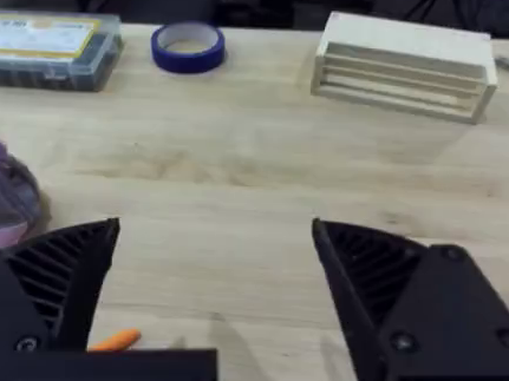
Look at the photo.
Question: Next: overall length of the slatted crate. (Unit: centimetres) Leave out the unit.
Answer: 18.5

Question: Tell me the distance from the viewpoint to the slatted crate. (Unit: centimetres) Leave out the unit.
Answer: 48.3

